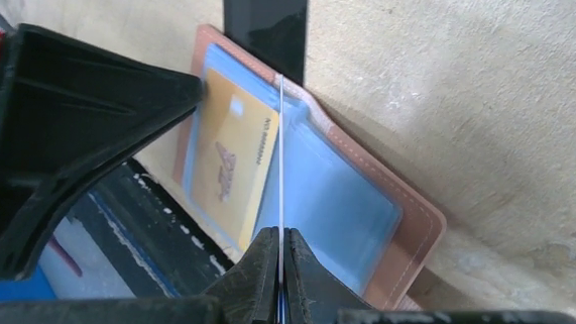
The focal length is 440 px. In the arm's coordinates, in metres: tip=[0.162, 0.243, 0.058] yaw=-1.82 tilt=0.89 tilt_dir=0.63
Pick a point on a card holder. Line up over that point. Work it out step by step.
Card holder: at (420, 227)
Spot straight below the gripper: (349, 208)
Gap right in the picture ≈ 0.028 m
Gap up in the picture ≈ -0.002 m
Picture right, in the arm's axes = (cos(yaw), sin(yaw)) = (cos(-1.82), sin(-1.82)) = (-0.247, -0.969)
Picture up, in the arm's axes = (-sin(yaw), cos(yaw)) = (0.969, -0.247)
Move = gap right × picture right + gap up × picture up = 0.028 × (-0.247, -0.969) + (-0.002) × (0.969, -0.247) = (-0.009, -0.027) m
New position = tip + move = (0.162, 0.243) + (-0.009, -0.027) = (0.153, 0.216) m
Distance to move = √((-0.009)² + (-0.027)²) = 0.028 m
Lined up before the move (within 0.02 m)? 0.028 ≥ 0.02, so no
